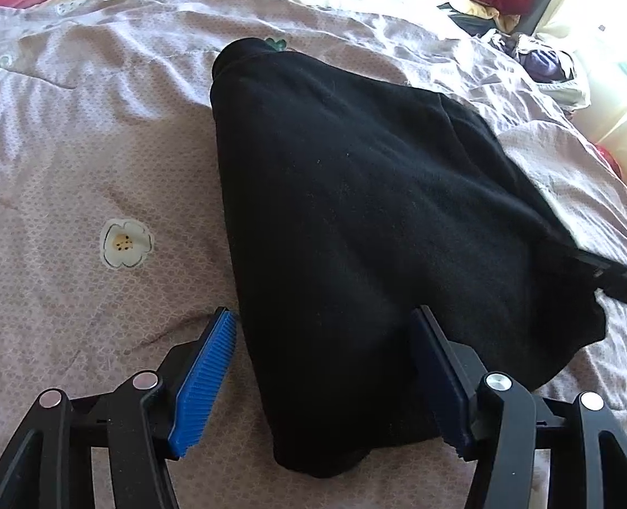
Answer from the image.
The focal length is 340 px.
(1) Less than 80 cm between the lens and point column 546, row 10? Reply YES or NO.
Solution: NO
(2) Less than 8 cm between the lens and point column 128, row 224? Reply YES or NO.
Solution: NO
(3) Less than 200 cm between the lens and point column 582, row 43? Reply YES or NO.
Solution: YES
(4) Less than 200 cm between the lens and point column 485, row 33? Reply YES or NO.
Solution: YES
